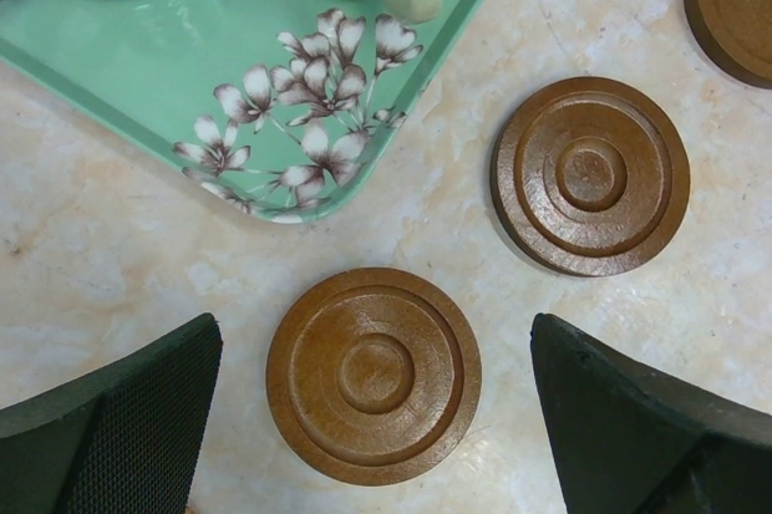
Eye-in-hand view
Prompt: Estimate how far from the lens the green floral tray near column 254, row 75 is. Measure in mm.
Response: approximately 284 mm

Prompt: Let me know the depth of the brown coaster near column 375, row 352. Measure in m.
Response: approximately 0.277 m

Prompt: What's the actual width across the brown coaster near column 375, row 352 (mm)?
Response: approximately 108 mm

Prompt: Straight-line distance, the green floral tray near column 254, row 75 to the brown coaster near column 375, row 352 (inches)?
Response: approximately 6.3 in

